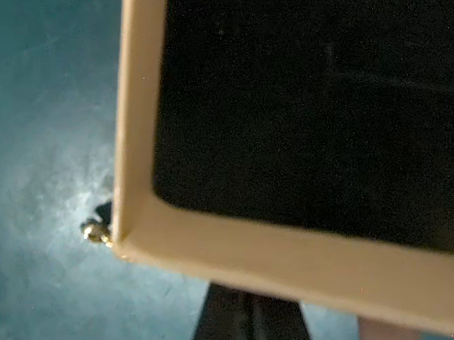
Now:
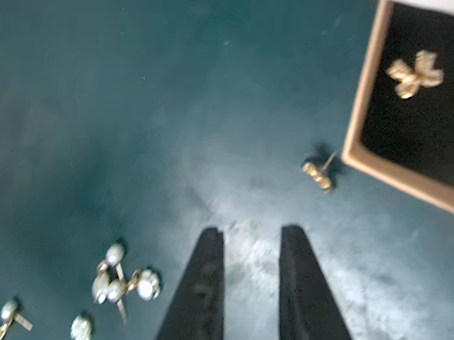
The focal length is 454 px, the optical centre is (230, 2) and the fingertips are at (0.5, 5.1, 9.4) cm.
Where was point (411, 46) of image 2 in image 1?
out of view
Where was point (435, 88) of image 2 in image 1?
[267, 64]
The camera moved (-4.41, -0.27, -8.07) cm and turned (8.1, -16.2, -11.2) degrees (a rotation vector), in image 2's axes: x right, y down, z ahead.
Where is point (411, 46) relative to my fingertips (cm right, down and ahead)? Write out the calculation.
Match in image 1: out of view, so can't triangulate
Estimated depth ≈ 15.9 cm
Right of the camera = (x - centre x) × depth / focal length = (411 - 230) × 15.9 / 454 = 6.3 cm
Down from the camera = (y - centre y) × depth / focal length = (46 - 2) × 15.9 / 454 = 1.5 cm
Offset = (right, down, depth) - fingertips = (6.3, 1.5, 15.9) - (0.5, 5.1, 9.4) = (5.8, -3.6, 6.5) cm
Would the fingertips close on that exact spot? no
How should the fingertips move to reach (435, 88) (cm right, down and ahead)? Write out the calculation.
Match in image 1: (267, 64)
Lens distortion: small
Corrected for the turn = (267, 64) rotated by (-8.1, 16.2, 11.2) degrees = (385, 157)
Disparity in y = 157 - 88 = 69 px
Pixels from centre = 157 - 2 = 155 px
Depth = (focal length × move down - pixels from centre × move ahead) / disparity = (454 × (-0.27) - 155 × (-8.07)) / 69 = (-122.58 - (-1250.85)) / 69 = 1128.27 / 69 = 16.4 cm
Right of the camera ≈ 7.4 cm
Down from the camera ≈ 2.9 cm
Offset = (right, down, depth) - fingertips = (7.4, 2.9, 16.4) - (0.5, 5.1, 9.4) = (6.9, -2.2, 7.0) cm
Would the fingertips close on that exact spot? no
